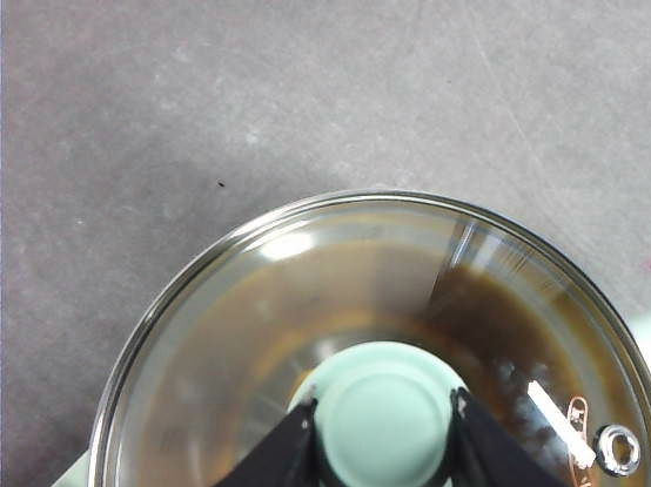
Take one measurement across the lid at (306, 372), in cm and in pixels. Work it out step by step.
Physical size: about 15.1 cm
Endpoints: (113, 374), (646, 370)
Apparent size = sqrt((646 - 113)^2 + (374 - 370)^2) = 533 px
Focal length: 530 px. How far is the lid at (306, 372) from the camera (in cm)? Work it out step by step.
Depth = focal length * physical size / apparent size = 530 * 15.1 / 533 = 15.0 cm
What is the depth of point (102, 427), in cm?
14.6
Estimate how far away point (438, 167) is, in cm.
34.9
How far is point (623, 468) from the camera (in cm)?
14.3
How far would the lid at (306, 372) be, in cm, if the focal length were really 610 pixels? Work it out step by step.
Depth = focal length * physical size / apparent size = 610 * 15.1 / 533 = 17.3 cm
